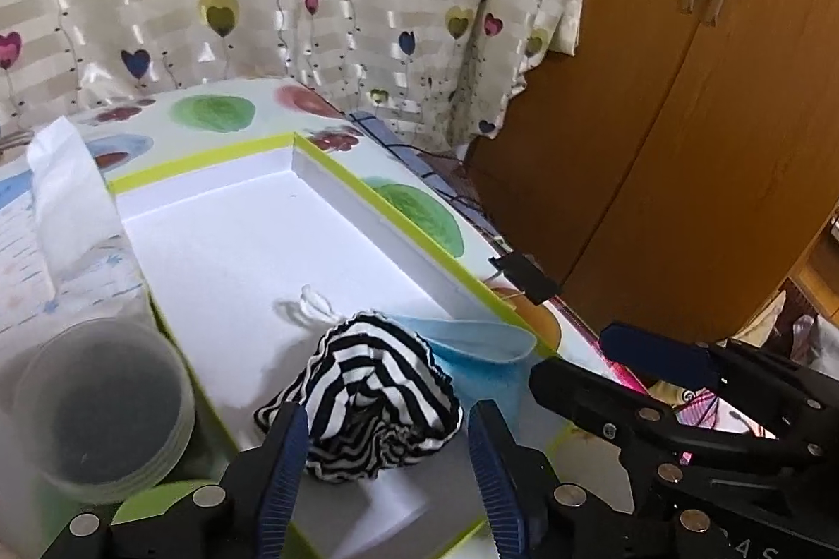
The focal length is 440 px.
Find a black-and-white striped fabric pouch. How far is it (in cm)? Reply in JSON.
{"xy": [372, 392], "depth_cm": 17.6}
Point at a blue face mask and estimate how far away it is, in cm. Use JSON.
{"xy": [486, 356], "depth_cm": 19.2}
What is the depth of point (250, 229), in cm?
27.7
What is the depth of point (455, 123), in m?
0.935
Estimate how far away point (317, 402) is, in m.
0.162
